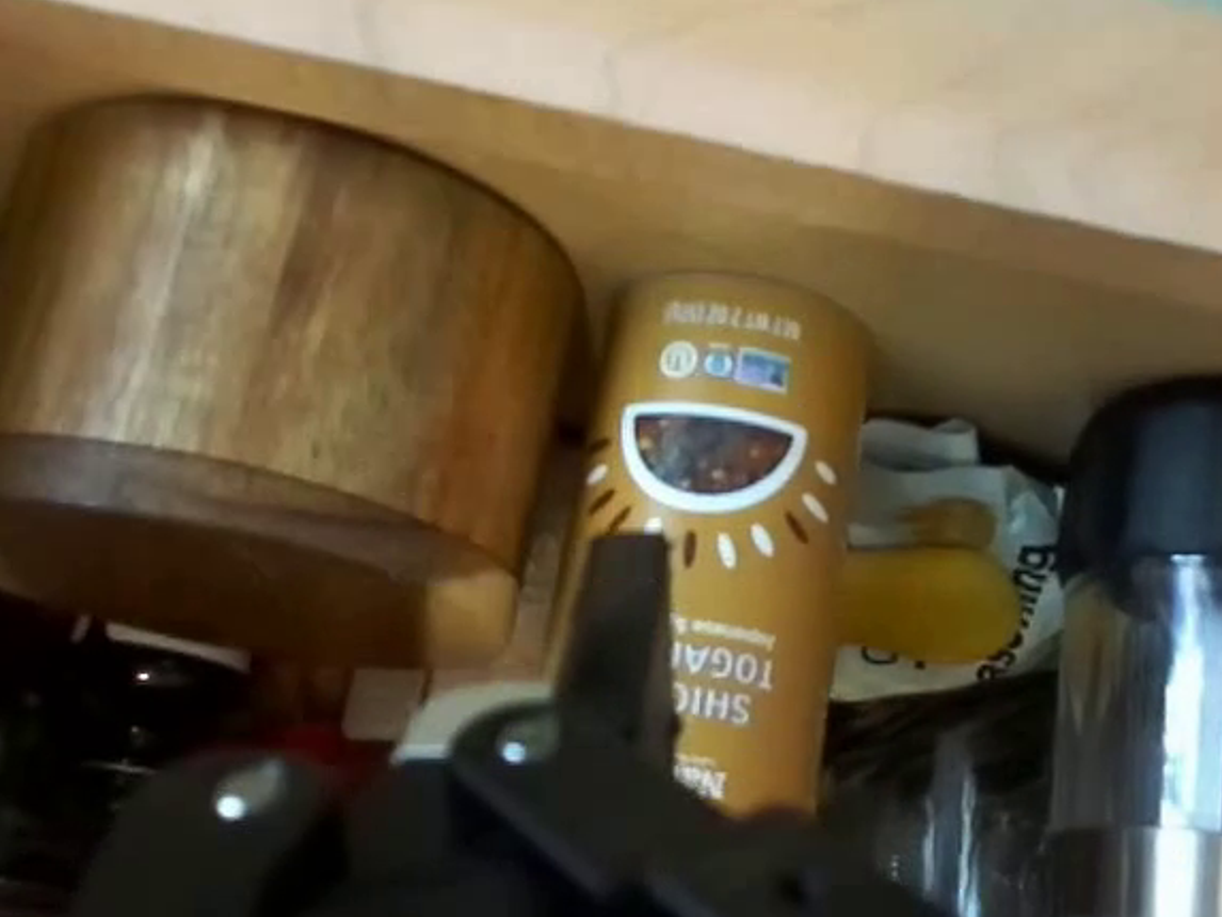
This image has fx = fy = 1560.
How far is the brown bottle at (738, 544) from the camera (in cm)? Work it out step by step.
Physical size: about 4.4 cm
Edge pixels: (582, 526), (842, 557)
Apparent size = sqrt((842 - 582)^2 + (557 - 526)^2) = 262 px
Depth = focal length * physical size / apparent size = 1560 * 4.4 / 262 = 26.2 cm
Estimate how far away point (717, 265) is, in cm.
26.3
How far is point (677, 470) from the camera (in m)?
0.257
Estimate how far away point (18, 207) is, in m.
0.238
